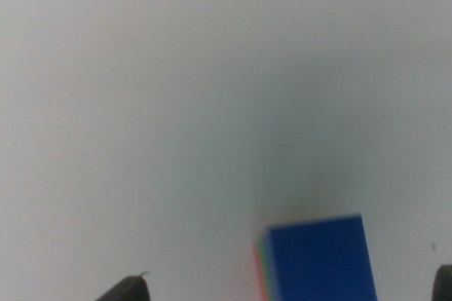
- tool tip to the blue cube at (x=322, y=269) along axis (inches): 4
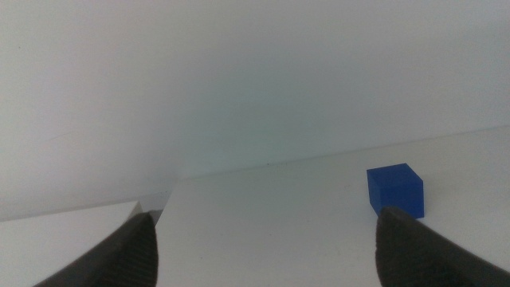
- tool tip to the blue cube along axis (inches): 11
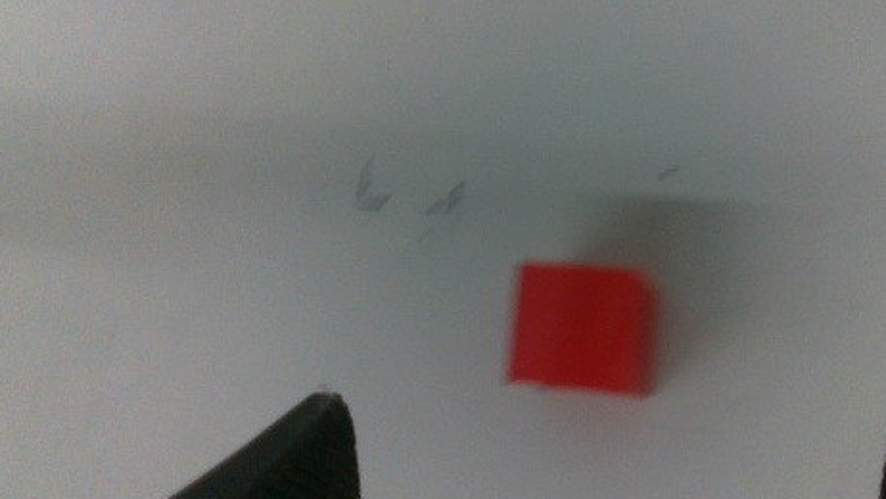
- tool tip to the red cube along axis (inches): 8
